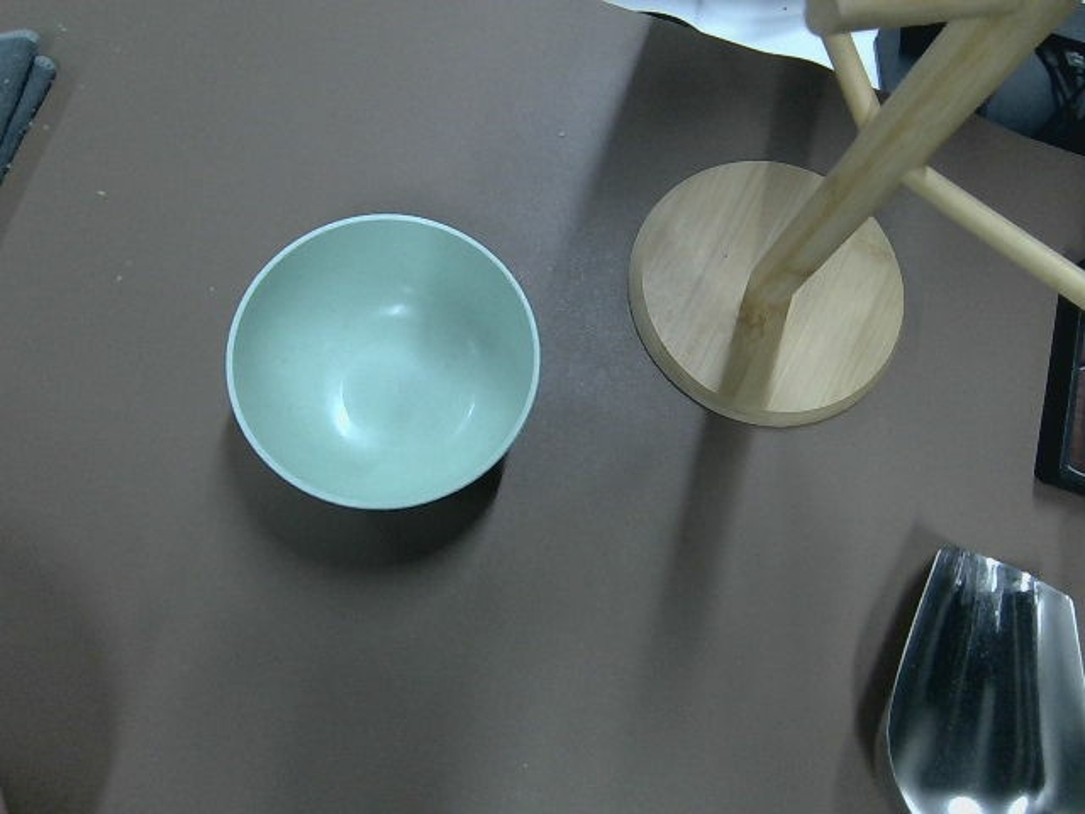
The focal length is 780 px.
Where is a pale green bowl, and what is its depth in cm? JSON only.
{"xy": [382, 348], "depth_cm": 38.9}
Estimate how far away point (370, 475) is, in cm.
36.4
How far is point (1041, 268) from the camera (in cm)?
25.8
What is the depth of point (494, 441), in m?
0.347
